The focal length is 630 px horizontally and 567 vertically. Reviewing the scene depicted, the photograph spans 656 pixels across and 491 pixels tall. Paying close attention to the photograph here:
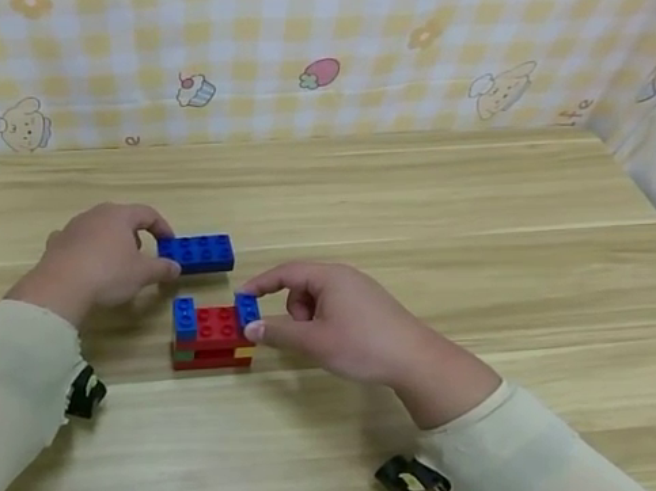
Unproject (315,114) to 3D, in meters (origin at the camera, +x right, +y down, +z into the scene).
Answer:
(-0.015, -0.155, 0.697)

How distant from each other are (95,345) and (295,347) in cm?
17.9

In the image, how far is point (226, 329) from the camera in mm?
475

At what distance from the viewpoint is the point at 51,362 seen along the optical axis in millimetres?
370

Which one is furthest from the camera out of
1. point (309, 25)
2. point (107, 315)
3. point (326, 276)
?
point (309, 25)

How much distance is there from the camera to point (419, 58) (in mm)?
673

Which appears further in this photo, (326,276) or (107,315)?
(107,315)

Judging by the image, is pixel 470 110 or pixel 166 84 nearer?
pixel 166 84

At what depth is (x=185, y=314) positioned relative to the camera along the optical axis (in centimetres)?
45.3

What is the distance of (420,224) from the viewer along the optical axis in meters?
0.649

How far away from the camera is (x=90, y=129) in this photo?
2.063 ft

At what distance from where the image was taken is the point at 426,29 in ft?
2.116

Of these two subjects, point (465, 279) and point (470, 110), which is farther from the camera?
point (470, 110)

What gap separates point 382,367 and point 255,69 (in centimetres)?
37.4

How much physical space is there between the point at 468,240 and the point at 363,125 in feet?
0.609

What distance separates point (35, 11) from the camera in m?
0.506

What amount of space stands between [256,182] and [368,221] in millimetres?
121

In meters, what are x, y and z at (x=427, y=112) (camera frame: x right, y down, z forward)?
(0.104, -0.160, 0.742)

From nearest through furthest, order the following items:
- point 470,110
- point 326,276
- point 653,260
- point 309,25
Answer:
point 326,276 < point 309,25 < point 653,260 < point 470,110

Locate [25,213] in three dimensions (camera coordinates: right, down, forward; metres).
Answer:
(-0.288, -0.036, 0.567)

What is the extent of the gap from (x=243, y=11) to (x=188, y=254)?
0.252m

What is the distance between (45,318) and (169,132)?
347 mm

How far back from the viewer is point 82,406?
0.411 meters
